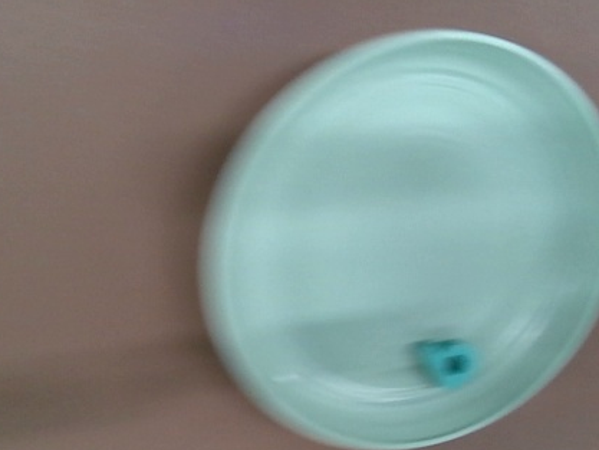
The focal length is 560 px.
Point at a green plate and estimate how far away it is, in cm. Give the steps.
Pixel: (421, 196)
Opposite edges: (412, 32), (412, 446)
Size in the image = 446 - 32 = 414 px
Actual size ≈ 19.8 cm
Distance from the camera = focal length * actual size / size in the image = 560 * 19.8 / 414 = 26.8 cm
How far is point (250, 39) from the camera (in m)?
0.23
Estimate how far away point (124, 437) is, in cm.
28.1
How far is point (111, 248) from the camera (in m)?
0.24
